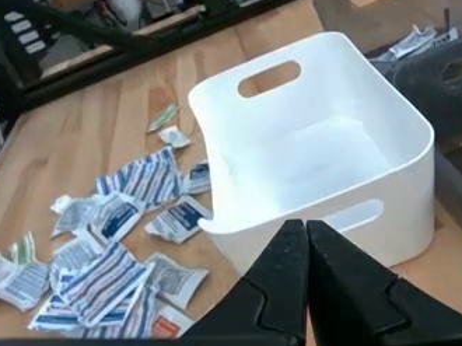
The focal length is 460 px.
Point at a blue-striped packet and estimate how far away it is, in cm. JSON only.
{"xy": [100, 286], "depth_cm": 34.0}
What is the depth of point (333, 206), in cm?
22.9
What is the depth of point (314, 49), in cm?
38.1
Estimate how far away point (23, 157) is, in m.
0.604
